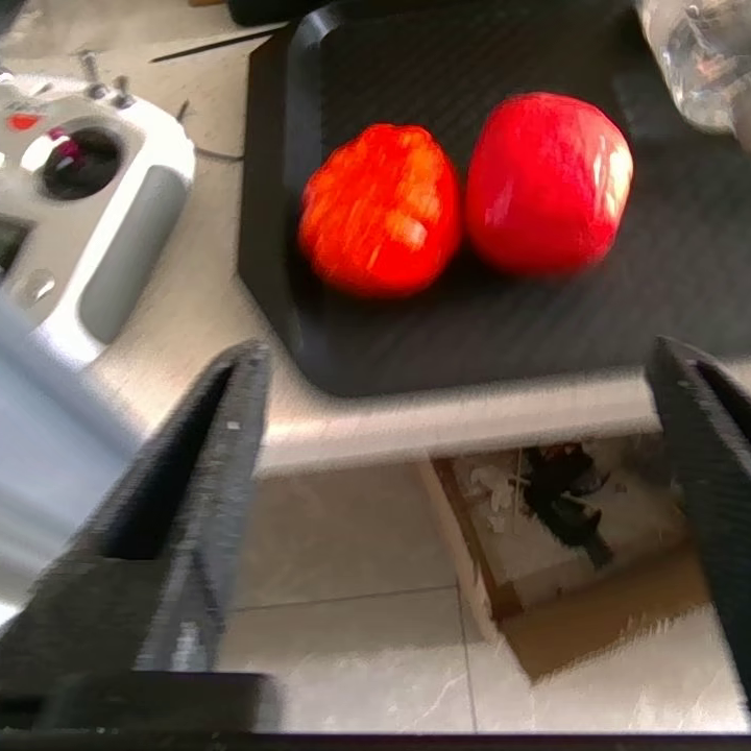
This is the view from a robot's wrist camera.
Give a pixel on a remote controller, and its distance along the optical axis in centimeters. Don't guess: give "N/A" if it isn't shown.
(40, 188), 37.9 centimeters
Point to the ribbed orange-red tomato. Don't guess: give "N/A" if it isn't shown.
(380, 208)
